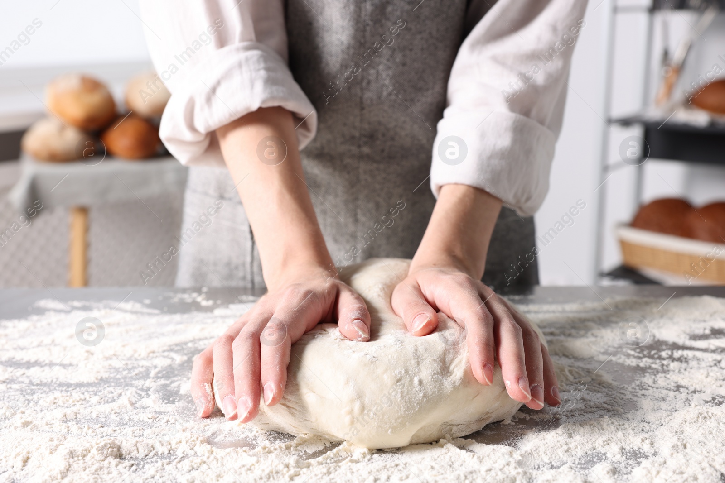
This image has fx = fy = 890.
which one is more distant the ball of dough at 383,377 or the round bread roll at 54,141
The round bread roll, it's more distant.
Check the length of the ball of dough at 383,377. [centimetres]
It's about 24.5 centimetres long.
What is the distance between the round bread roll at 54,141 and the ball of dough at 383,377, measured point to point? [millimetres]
It comes to 1213 millimetres.
